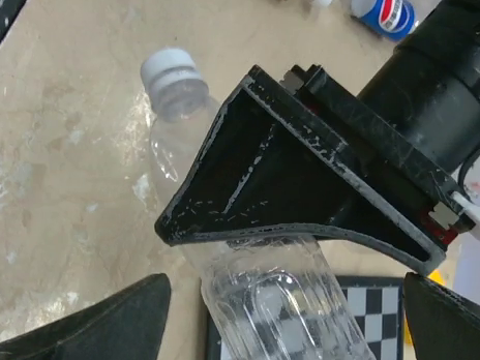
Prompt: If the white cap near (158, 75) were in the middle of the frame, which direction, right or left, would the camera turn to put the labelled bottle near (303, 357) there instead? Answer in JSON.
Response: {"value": "right"}

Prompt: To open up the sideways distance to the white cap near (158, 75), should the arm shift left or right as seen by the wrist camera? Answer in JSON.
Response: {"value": "right"}

